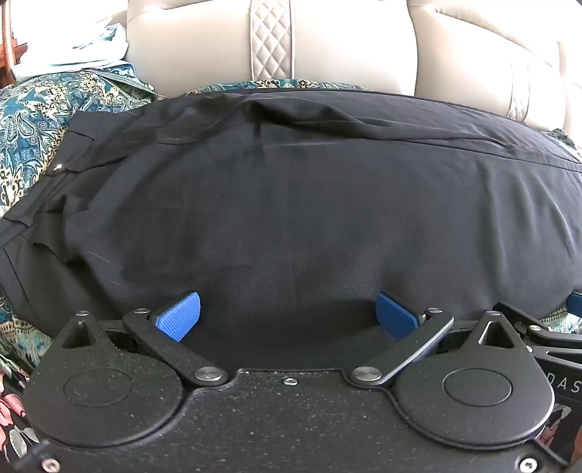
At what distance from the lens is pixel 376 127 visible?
0.810ft

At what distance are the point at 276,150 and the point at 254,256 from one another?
111 mm

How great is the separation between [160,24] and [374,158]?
0.568 m

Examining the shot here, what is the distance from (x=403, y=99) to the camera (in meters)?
0.396

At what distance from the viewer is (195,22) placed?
41.9cm

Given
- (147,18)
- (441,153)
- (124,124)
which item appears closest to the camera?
(441,153)

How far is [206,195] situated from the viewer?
0.649 feet

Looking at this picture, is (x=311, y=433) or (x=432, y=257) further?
(x=432, y=257)

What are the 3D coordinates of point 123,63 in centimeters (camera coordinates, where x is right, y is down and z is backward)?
(-36.9, -36.6, -42.9)

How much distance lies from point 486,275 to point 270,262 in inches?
6.00

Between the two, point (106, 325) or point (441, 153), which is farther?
point (441, 153)

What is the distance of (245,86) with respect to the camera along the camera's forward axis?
0.473 metres

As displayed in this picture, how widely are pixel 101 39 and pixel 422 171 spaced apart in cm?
77.0

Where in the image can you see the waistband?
[55,175]

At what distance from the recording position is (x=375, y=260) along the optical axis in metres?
0.165

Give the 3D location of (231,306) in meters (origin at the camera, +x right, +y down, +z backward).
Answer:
(-0.033, 0.043, -0.146)

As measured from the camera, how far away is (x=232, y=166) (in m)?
0.219

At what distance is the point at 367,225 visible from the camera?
18.1 centimetres
